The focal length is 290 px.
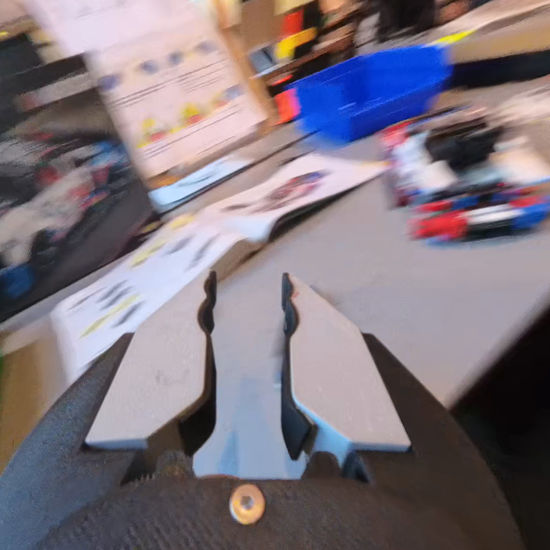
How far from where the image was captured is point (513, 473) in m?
0.23

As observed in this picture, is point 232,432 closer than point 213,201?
Yes

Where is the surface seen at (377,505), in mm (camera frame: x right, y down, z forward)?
(17, 40, 48)

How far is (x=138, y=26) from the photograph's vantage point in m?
0.58

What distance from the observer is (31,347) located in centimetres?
34.9

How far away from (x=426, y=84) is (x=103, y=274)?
68.9 cm

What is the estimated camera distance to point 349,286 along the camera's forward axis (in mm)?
303

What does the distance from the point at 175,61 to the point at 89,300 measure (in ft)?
1.65

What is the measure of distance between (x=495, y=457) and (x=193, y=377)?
0.29 m

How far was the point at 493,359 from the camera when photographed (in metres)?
0.21

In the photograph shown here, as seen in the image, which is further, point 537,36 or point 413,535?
point 537,36

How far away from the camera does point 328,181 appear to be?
1.679ft

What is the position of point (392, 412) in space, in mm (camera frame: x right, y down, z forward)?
(27, 33, 69)

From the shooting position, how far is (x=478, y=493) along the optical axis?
0.180ft

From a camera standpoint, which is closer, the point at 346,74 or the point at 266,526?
the point at 266,526

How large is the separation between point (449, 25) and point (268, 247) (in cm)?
72.7

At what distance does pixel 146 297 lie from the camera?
0.35 metres
